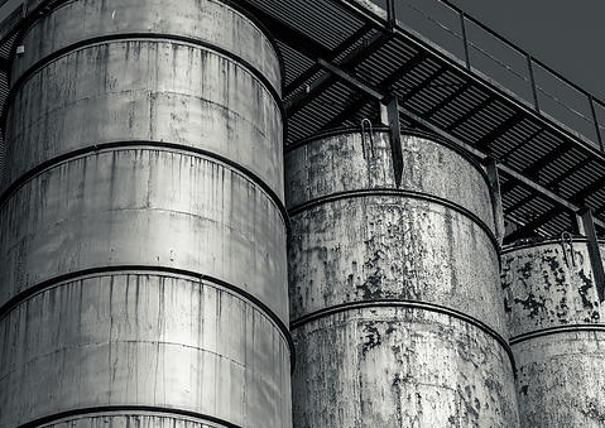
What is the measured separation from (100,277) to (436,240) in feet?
16.6

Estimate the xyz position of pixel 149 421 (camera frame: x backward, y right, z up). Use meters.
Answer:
(-13.46, -1.46, -1.97)

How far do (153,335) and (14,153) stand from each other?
3.48 m

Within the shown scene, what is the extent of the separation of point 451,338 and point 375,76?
4.62 m

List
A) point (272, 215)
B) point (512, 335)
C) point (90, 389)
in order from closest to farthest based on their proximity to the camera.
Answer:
1. point (90, 389)
2. point (272, 215)
3. point (512, 335)

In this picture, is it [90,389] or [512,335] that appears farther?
[512,335]

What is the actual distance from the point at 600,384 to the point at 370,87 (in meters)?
5.06

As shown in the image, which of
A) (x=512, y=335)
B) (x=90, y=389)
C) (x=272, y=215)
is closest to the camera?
(x=90, y=389)

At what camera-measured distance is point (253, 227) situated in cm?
1543

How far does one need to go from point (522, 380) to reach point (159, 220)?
6.78 meters

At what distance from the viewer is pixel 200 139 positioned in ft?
50.8

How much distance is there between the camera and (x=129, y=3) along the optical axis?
54.3 ft

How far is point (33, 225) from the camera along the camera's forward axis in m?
15.1

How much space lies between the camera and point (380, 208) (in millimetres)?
17820

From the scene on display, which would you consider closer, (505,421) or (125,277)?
(125,277)

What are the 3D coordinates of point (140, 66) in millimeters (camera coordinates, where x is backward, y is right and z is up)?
(-15944, -1840, 1682)

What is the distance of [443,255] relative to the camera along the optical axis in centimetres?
1764

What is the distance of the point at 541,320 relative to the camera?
19.6 m

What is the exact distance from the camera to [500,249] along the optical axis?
64.5 ft

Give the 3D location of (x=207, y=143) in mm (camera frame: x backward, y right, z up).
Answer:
(-15490, -1044, 779)

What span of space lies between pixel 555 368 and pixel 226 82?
20.6 feet

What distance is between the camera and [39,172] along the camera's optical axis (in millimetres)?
15486

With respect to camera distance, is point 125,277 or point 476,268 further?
point 476,268
